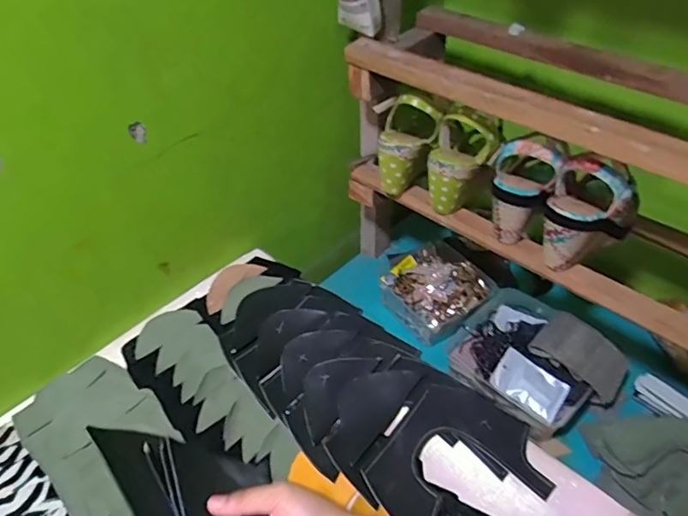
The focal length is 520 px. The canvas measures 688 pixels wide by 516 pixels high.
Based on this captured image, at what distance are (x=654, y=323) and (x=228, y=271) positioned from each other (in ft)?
1.906

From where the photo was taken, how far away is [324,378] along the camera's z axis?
0.654 meters

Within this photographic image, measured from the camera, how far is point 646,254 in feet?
2.915

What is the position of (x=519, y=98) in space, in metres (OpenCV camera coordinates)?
(0.196, -0.178, 0.575)

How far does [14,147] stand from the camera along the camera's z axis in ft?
1.700

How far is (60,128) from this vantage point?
539mm

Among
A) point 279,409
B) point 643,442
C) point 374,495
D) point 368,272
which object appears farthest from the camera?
point 368,272

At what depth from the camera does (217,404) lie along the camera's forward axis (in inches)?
25.22

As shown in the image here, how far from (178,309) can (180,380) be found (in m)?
0.121

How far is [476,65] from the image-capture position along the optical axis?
37.80 inches

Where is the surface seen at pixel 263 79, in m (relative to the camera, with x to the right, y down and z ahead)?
(-0.115, -0.255, 0.738)

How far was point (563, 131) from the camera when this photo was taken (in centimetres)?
54.7

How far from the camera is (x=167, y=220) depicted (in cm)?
68.9

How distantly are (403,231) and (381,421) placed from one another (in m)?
0.483

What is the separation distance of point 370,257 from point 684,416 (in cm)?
58.0

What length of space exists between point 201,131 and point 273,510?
0.483 metres

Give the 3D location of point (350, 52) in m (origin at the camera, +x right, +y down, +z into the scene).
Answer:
(0.009, -0.279, 0.698)

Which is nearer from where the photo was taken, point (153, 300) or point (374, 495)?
point (374, 495)

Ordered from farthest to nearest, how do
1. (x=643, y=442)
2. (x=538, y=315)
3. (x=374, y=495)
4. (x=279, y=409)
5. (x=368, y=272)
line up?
(x=368, y=272)
(x=538, y=315)
(x=643, y=442)
(x=279, y=409)
(x=374, y=495)

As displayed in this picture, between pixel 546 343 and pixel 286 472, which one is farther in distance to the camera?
pixel 546 343

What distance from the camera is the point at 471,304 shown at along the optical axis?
33.45 inches

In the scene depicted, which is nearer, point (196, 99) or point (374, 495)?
point (374, 495)

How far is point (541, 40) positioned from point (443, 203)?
0.245 metres
